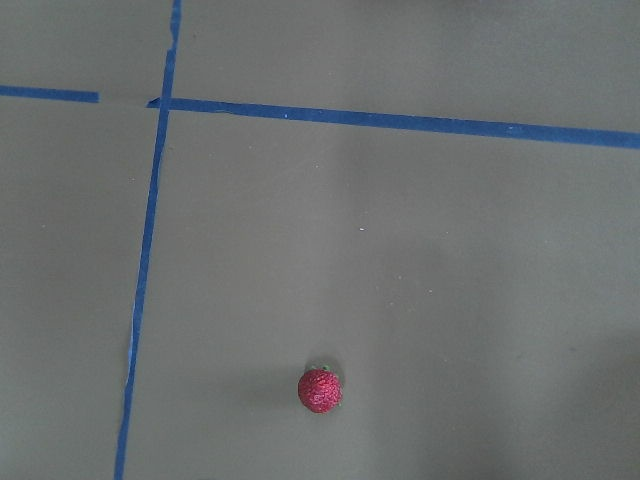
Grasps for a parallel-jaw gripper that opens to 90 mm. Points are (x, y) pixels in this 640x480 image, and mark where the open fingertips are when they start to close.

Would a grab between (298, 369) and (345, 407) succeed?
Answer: Yes

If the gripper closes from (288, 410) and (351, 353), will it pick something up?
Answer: Yes

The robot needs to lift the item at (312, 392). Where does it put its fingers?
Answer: [[296, 361], [347, 412]]

